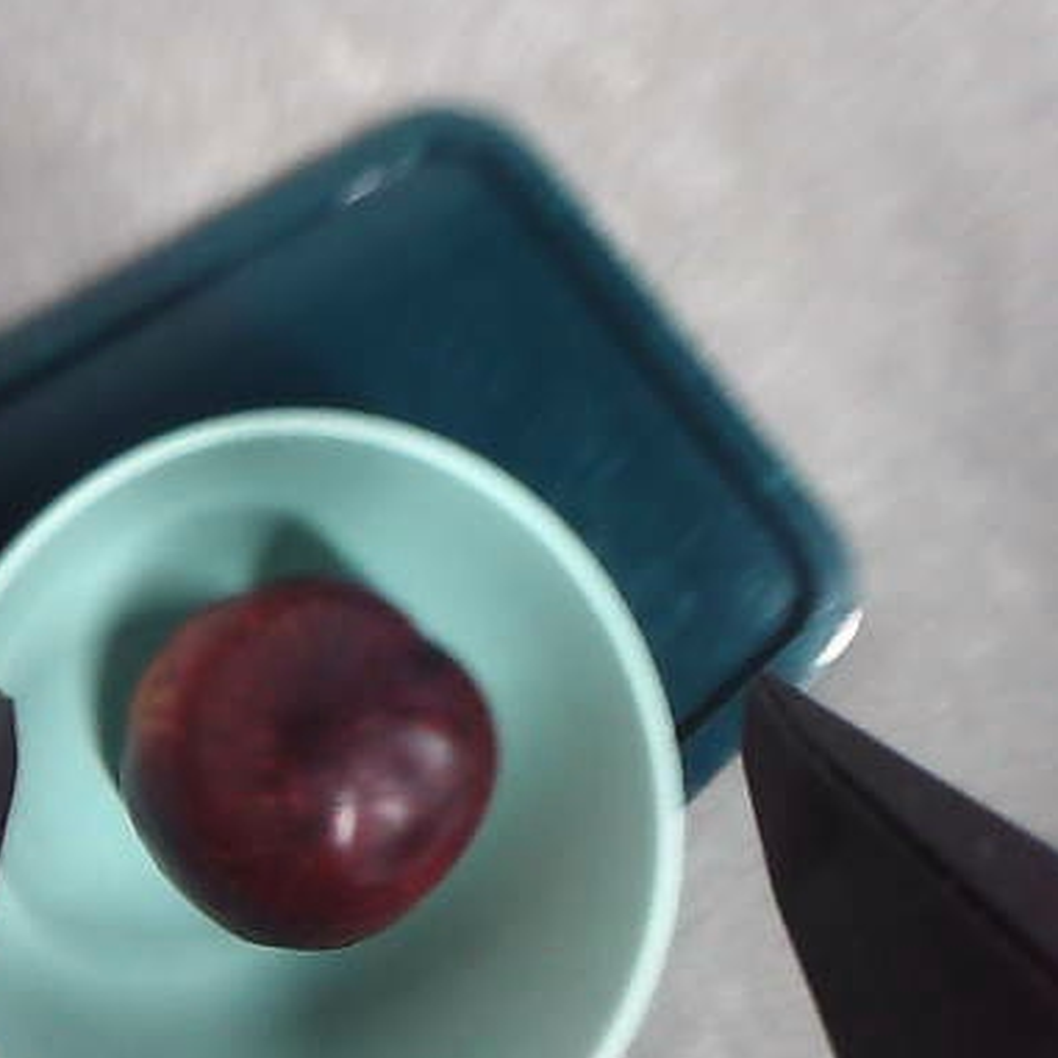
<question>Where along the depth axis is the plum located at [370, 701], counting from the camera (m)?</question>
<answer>0.200 m or so.</answer>
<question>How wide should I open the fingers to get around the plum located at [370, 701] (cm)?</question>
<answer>That'd be about 5.9 cm.</answer>
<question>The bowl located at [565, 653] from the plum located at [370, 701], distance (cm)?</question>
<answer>approx 4.4 cm</answer>
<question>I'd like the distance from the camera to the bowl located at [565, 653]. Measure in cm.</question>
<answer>Approximately 22.7 cm.</answer>
